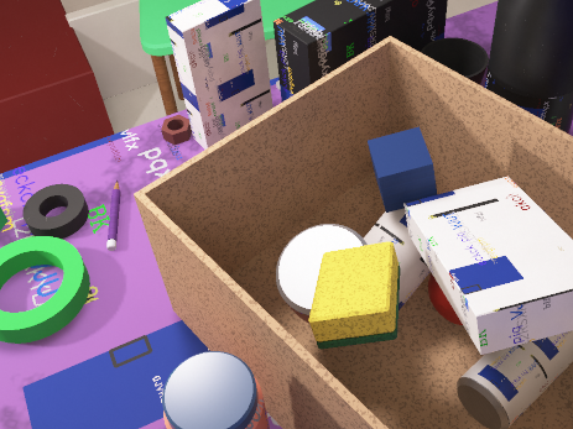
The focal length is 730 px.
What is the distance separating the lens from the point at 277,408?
1.988 feet

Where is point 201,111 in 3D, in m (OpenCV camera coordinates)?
(-0.096, -0.116, 0.815)

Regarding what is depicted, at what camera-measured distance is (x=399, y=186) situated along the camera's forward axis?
0.62m

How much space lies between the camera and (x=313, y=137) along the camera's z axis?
70.6cm

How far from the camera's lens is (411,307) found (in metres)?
0.70

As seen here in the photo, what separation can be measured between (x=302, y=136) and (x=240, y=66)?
16.3cm

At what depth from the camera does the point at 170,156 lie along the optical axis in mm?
867

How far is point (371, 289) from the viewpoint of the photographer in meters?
0.53

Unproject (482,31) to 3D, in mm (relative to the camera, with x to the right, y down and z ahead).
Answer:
(266, -250, 982)

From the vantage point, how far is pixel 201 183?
0.63m

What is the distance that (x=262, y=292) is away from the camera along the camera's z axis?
2.372 feet

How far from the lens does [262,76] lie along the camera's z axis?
2.756 feet

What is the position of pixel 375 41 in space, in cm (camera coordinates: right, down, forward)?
(9.8, -19.0, 79.2)
